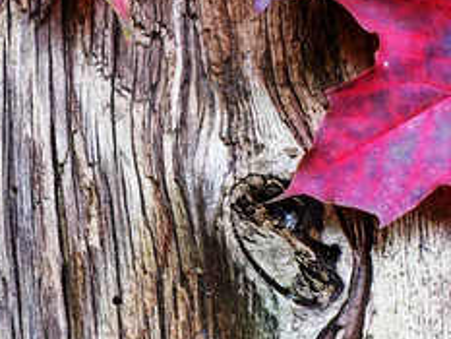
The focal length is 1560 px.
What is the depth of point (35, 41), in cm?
43.3
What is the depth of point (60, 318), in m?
0.422
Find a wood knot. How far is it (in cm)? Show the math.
Position in the image: (285, 241)
Edges: (240, 181), (331, 303)
Size in pixels = sqrt((331 - 240)^2 + (303 - 181)^2) = 152 px
Actual size ≈ 4.0 cm
Depth = focal length * actual size / size in pixels = 1560 * 4.0 / 152 = 41.1 cm
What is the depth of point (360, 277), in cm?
41.8
